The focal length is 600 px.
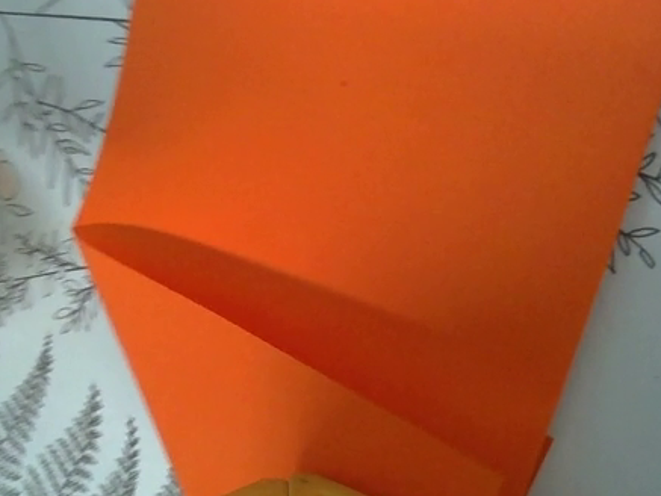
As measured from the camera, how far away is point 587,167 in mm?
87

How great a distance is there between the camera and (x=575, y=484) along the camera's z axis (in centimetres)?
8.9

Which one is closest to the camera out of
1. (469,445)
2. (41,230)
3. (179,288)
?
(469,445)

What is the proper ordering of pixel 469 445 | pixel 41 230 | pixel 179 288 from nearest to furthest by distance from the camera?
pixel 469 445 < pixel 179 288 < pixel 41 230

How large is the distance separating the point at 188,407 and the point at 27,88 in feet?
0.278

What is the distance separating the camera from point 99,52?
128 millimetres

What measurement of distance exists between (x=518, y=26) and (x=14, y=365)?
0.133 m

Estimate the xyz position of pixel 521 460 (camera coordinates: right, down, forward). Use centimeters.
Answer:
(2.9, 3.2, 9.0)

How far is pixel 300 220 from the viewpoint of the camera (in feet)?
0.343

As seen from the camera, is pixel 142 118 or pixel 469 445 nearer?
pixel 469 445

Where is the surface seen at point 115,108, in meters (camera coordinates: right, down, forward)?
(-0.045, -0.030, 0.125)

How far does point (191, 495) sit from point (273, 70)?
0.084 meters

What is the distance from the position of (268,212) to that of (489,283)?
40 millimetres

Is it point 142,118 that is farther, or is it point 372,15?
point 142,118

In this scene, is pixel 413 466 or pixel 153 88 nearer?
pixel 413 466

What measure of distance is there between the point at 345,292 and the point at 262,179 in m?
0.026

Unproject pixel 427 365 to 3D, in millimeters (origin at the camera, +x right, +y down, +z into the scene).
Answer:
(15, 19, 95)

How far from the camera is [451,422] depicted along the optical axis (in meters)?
0.093

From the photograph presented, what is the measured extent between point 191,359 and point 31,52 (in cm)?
8.3

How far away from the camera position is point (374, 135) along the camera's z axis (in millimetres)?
99

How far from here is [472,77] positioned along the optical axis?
93 mm

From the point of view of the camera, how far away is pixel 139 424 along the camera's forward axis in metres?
0.125

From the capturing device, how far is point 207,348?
4.36 inches
